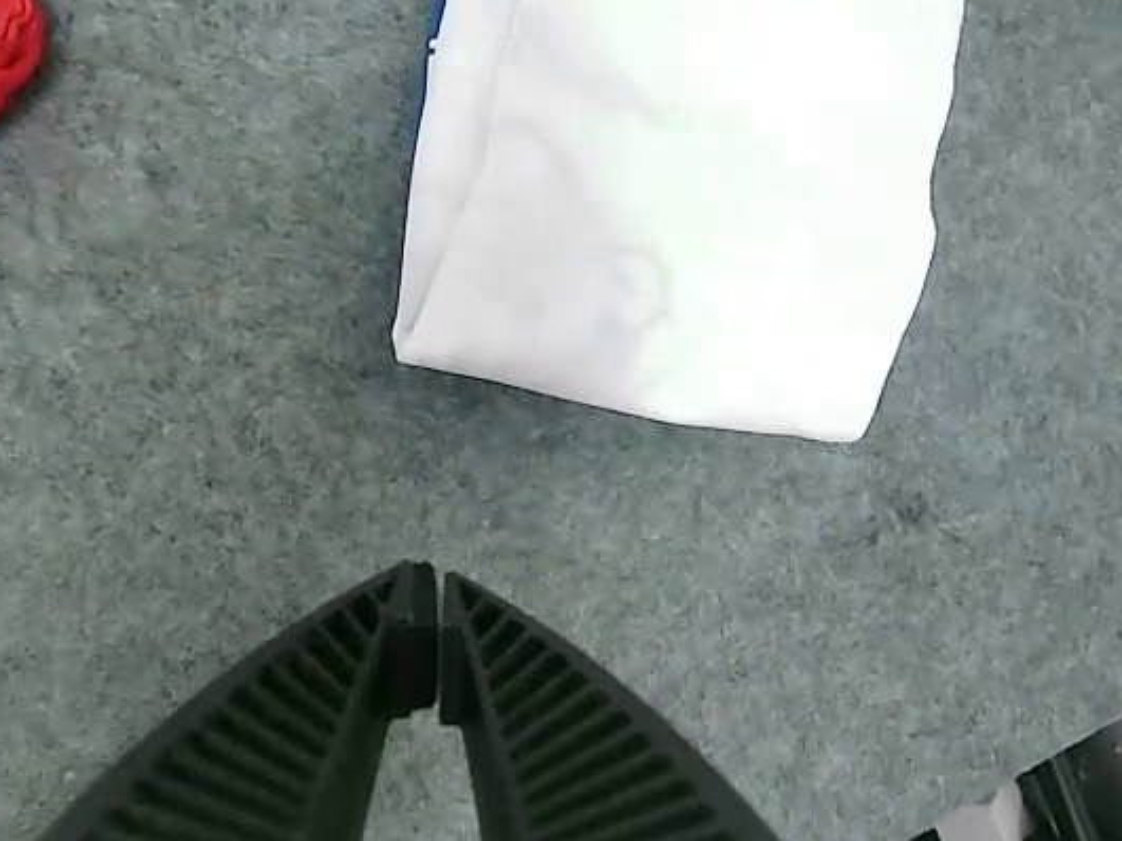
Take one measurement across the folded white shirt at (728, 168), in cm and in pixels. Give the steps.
Real size ~ 15.1 cm
Endpoints: (418, 130), (930, 193)
Apparent size = sqrt((930 - 418)**2 + (193 - 130)**2) = 516 px
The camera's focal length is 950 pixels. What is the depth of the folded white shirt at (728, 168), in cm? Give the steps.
Depth = focal length * real size / apparent size = 950 * 15.1 / 516 = 27.8 cm
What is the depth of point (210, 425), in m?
0.283
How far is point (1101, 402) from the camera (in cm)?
34.4
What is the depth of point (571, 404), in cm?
30.5
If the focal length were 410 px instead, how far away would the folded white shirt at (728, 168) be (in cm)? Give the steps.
Depth = focal length * real size / apparent size = 410 * 15.1 / 516 = 12.0 cm
